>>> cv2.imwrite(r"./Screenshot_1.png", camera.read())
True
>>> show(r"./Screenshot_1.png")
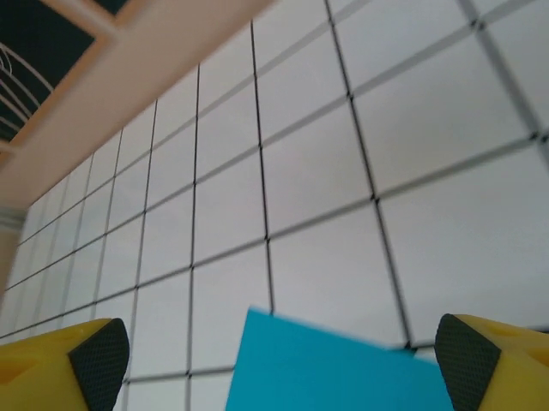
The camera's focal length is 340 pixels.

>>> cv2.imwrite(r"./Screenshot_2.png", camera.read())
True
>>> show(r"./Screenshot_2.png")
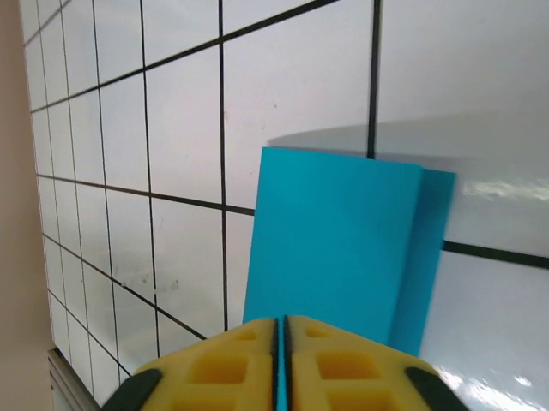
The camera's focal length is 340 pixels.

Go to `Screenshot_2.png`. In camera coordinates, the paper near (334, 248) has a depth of 15cm.
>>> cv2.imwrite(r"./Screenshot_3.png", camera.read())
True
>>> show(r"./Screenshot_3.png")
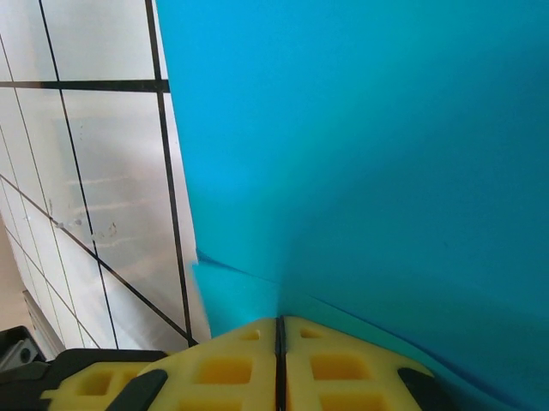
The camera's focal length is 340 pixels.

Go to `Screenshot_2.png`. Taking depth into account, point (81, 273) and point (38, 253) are 23cm apart.
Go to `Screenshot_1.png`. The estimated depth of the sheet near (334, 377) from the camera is 22cm.
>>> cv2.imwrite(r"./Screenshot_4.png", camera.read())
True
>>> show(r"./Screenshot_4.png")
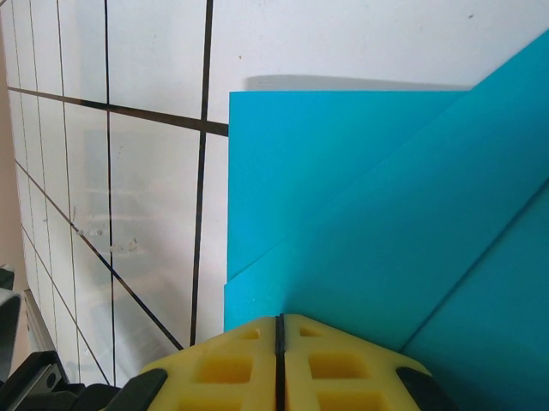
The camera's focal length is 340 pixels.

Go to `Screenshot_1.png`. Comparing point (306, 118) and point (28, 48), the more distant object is point (28, 48).
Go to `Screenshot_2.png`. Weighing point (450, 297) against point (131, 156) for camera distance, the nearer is point (450, 297).
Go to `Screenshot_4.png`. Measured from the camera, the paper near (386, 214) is 7cm away.
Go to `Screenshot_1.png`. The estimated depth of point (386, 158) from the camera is 25cm.
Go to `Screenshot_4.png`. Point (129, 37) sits 16cm from the camera.
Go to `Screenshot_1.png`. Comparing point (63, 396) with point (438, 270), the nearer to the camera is point (63, 396).
